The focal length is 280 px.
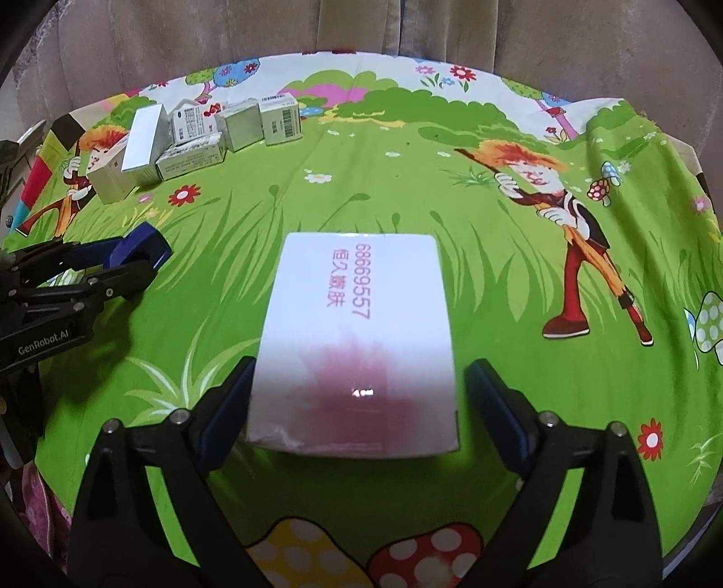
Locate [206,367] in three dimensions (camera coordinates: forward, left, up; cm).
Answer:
(11.3, 7.6, -4.1)

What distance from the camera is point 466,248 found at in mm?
161

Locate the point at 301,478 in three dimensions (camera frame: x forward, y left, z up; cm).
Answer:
(8.8, 2.5, -7.7)

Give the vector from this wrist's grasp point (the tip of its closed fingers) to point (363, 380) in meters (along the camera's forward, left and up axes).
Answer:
(-0.043, 0.002, 0.005)

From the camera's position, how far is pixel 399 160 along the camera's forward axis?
0.225m

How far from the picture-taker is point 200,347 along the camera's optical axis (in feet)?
0.392

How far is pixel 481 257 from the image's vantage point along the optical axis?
15.7 cm

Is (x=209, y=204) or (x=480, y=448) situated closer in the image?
(x=480, y=448)

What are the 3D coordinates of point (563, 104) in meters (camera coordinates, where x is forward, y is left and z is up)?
(0.305, -0.334, 0.299)

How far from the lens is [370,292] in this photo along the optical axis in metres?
0.103

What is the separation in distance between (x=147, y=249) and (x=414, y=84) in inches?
15.79

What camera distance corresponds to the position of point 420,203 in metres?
0.186

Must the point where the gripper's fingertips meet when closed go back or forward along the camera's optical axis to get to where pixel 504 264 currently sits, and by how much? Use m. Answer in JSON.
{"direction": "forward", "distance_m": 0.025}

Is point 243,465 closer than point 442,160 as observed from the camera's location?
Yes

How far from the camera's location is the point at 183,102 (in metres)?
0.246

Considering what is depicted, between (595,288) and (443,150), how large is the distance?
0.185 m

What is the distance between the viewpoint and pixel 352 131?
0.864 ft

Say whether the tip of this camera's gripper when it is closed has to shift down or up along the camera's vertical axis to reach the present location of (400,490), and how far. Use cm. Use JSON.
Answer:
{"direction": "down", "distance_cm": 4.5}

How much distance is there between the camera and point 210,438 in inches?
2.50

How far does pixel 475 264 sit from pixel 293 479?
0.473 feet

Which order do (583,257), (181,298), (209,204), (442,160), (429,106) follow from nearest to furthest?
1. (181,298)
2. (583,257)
3. (209,204)
4. (442,160)
5. (429,106)

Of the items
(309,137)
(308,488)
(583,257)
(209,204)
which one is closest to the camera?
(308,488)

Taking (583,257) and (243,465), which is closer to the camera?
(243,465)

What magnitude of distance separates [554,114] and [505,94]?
0.085 metres

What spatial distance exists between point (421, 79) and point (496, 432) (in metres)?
0.448

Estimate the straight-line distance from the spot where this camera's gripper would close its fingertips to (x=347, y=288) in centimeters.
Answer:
4.3

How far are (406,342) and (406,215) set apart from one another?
0.349ft
